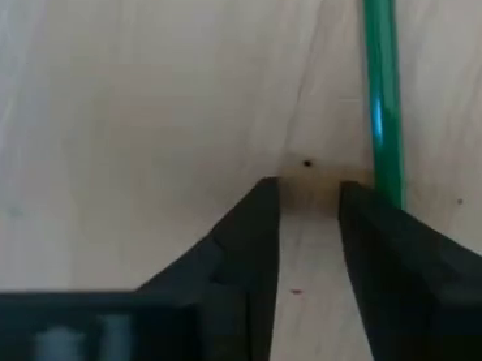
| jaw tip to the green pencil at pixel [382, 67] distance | 2 inches |
